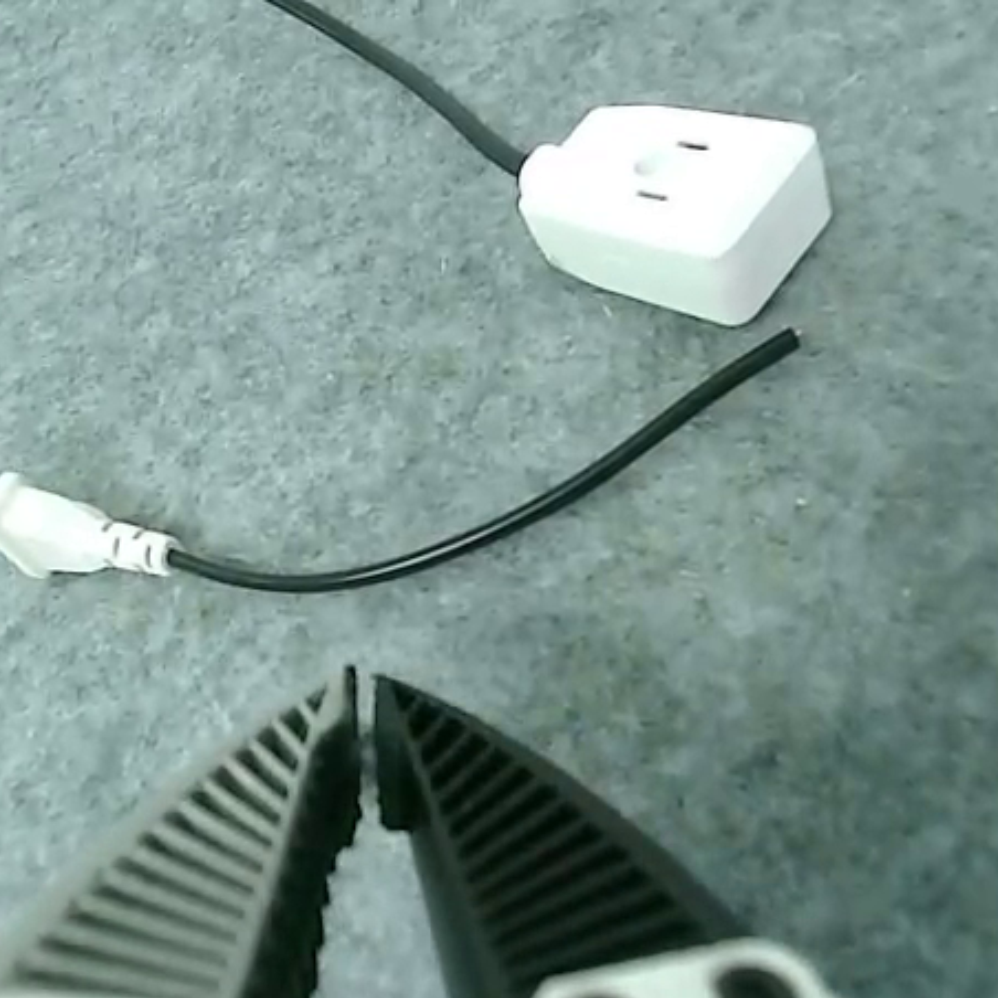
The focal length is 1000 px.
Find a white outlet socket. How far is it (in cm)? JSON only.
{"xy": [676, 199], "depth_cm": 16.6}
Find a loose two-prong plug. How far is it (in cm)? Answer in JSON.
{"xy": [36, 528], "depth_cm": 20.6}
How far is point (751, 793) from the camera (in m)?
0.148
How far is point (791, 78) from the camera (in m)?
0.190
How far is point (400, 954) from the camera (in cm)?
15.4
